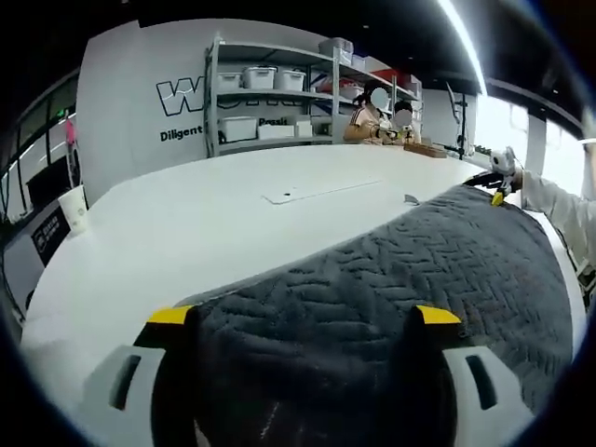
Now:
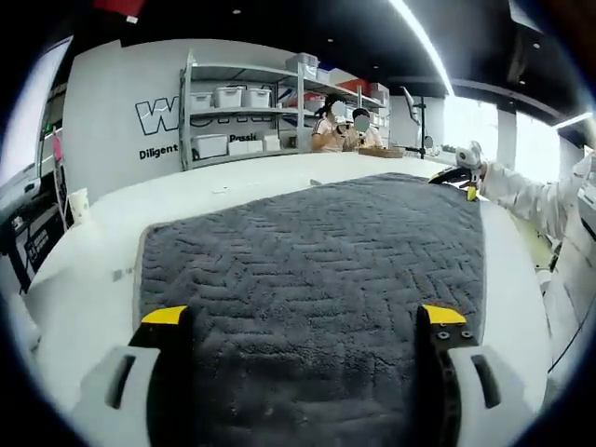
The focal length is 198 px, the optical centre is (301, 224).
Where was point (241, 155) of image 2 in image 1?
[271, 139]
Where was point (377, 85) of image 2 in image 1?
[410, 76]
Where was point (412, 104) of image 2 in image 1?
[454, 101]
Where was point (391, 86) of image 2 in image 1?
[424, 79]
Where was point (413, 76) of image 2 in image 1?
[448, 71]
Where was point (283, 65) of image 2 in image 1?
[316, 49]
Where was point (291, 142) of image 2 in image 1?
[324, 129]
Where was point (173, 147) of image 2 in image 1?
[198, 129]
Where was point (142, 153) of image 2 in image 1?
[163, 134]
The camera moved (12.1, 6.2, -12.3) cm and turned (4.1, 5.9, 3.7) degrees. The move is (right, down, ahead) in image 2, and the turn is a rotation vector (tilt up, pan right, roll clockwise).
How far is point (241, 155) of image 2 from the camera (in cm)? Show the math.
Same point in image 1: (271, 139)
Lens distortion: small
Corrected for the turn = (271, 139) rotated by (-4.1, -5.9, -3.7) degrees = (246, 156)
Disparity in x = 246 - 241 = 5 px, too small to triangulate
Estimated depth ≈ 222.4 cm
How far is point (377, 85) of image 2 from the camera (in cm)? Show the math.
Same point in image 1: (410, 76)
Lens distortion: too large to triangulate
Estimated depth ≈ 400.0 cm
